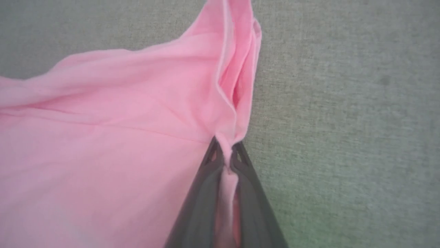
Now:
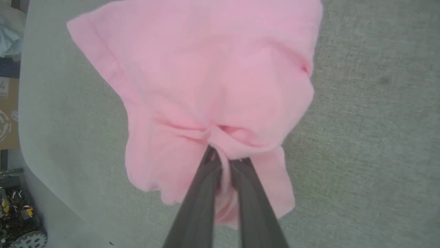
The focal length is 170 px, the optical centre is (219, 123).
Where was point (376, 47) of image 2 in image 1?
[342, 92]
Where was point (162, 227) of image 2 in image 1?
out of view
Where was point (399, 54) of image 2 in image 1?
[368, 100]
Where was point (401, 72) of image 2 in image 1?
[375, 120]
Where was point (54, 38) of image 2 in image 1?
out of view
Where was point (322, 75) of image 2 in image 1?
[285, 127]
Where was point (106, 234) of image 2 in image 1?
out of view
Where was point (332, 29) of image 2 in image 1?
[289, 73]
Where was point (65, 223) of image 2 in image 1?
out of view
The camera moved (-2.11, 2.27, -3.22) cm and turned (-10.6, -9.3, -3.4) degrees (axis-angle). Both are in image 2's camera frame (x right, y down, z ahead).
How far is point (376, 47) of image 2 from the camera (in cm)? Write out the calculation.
Match in image 1: (342, 92)
Lens distortion: too large to triangulate
Depth ≈ 11.2 cm
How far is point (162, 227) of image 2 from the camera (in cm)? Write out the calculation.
Match in image 1: out of view, so can't triangulate
Depth ≈ 18.2 cm
